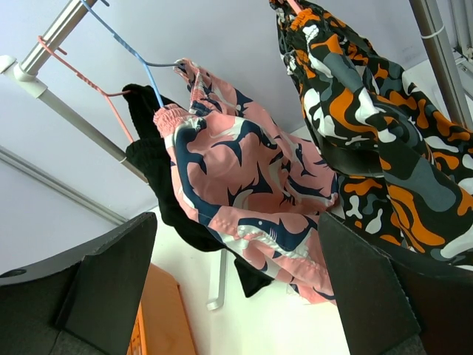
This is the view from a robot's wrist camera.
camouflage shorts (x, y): (369, 133)
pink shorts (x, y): (251, 192)
